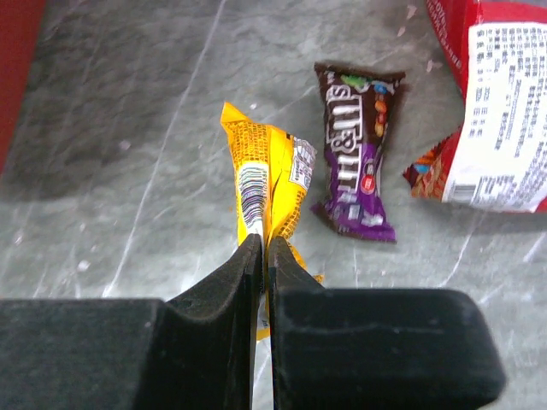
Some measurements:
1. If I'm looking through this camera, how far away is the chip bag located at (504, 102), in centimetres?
~14.7 cm.
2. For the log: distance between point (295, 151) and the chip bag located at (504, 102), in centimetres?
~9.7 cm.
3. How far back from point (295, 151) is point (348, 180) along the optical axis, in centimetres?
~3.6 cm.
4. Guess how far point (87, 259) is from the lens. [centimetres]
~24.7 cm.
